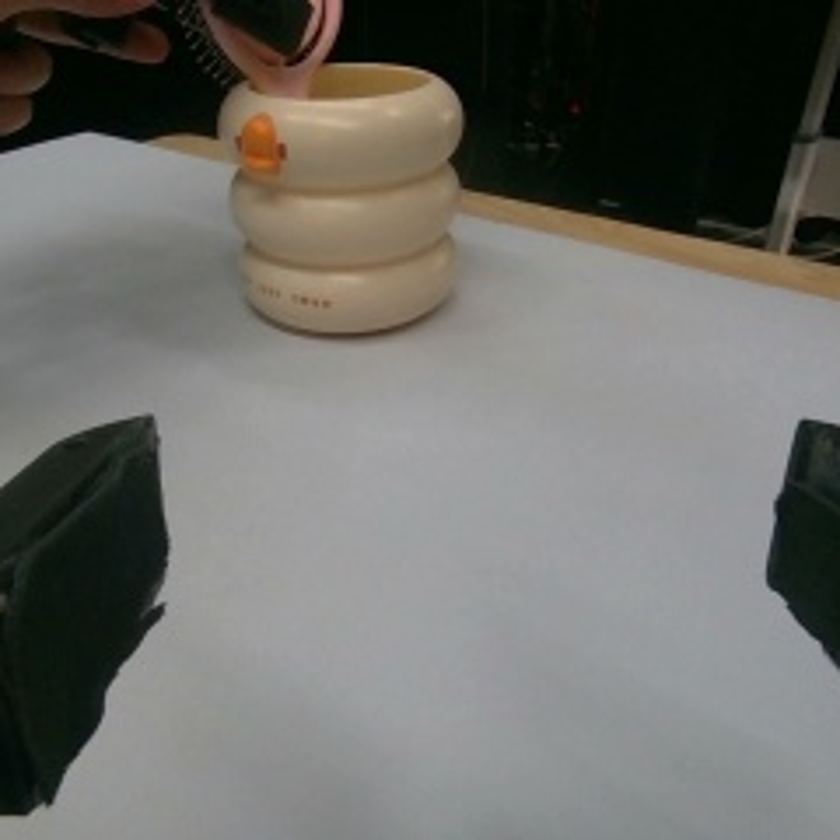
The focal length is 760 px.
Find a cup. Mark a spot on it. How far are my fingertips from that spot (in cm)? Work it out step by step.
Where the fingertips would meet: at (451, 463), depth ≈ 11.2 cm
Cup: at (344, 183), depth ≈ 29.6 cm
Ahead = object depth - fingertip depth = 29.6 - 11.2 = 18.4 cm
Right of the fingertips ≈ -2.7 cm
Down from the fingertips ≈ -9.8 cm
Total distance = sqrt(ahead^2 + right^2 + down^2) = sqrt(18.4^2 + (-2.7)^2 + (-9.8)^2) = 21.0 cm
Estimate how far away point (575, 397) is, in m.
0.297
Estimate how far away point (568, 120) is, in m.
1.902
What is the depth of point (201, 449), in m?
0.272
